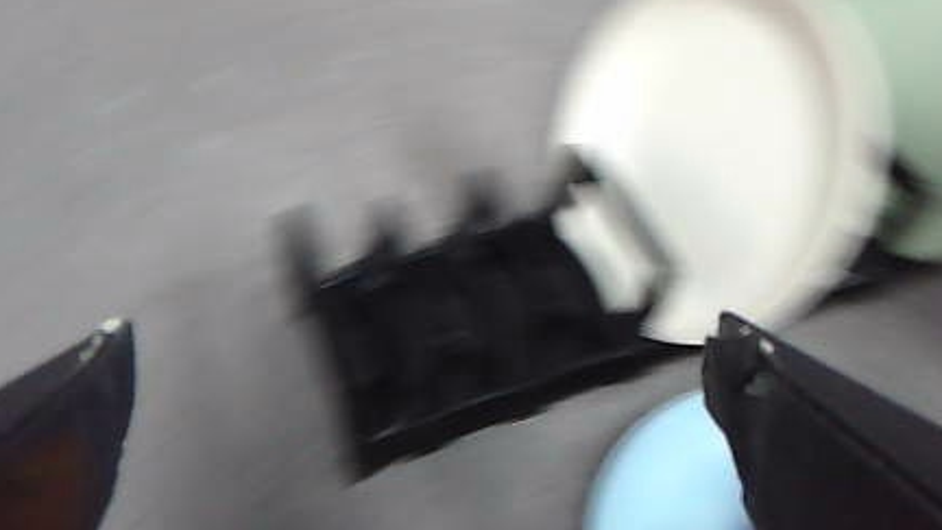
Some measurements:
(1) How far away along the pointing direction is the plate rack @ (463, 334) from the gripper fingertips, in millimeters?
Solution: ~349mm
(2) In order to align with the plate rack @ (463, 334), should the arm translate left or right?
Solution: Right
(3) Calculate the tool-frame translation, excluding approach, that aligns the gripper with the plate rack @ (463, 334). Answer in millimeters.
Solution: Right 21mm / down 208mm
